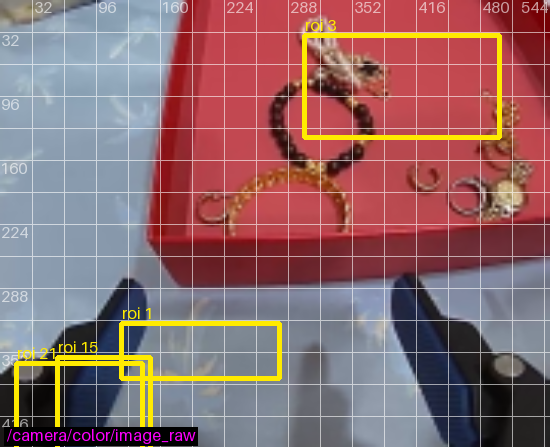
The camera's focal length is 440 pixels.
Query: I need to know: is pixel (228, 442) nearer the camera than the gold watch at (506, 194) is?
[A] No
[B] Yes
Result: B
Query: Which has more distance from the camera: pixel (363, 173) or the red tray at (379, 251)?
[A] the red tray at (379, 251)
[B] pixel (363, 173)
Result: B
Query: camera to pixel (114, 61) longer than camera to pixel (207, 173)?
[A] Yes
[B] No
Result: A
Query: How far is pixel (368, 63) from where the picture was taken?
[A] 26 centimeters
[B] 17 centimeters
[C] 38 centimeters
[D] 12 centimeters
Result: A
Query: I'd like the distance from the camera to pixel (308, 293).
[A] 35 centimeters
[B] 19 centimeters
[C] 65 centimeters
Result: B
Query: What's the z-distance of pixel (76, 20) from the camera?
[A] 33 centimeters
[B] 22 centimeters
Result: A
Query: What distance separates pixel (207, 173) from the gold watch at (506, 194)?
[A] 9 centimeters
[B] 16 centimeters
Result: B
